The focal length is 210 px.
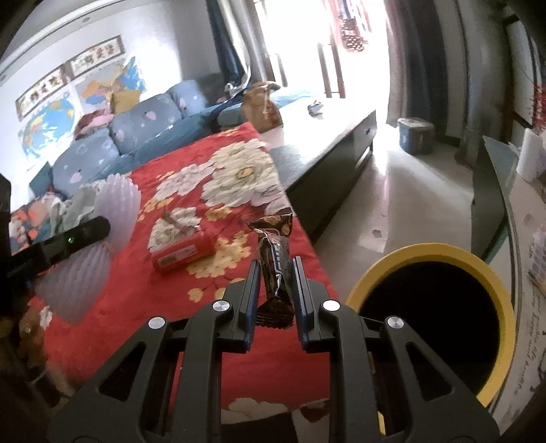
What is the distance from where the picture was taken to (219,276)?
22.8 cm

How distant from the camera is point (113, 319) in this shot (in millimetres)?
200

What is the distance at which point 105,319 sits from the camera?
0.200 metres

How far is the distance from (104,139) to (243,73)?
6.235 feet

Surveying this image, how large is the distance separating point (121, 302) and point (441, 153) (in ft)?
6.683

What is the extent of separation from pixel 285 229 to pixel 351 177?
1102 mm

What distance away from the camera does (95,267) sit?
0.406 feet

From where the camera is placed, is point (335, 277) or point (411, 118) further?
point (411, 118)

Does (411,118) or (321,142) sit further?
(411,118)

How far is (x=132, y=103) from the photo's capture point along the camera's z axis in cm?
203.5

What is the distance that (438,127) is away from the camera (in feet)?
4.206

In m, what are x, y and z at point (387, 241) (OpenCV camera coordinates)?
(0.529, 0.112, 0.870)

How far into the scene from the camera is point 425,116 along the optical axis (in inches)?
50.61

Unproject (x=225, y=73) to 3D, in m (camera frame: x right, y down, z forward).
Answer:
(-0.629, -1.891, 2.244)

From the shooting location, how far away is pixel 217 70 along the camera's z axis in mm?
2713

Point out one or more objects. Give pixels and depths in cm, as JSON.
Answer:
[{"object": "tabletop", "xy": [119, 290], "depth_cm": 24.0}]

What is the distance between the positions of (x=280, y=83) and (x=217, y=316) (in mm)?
2924

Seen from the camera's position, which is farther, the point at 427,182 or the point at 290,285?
the point at 427,182
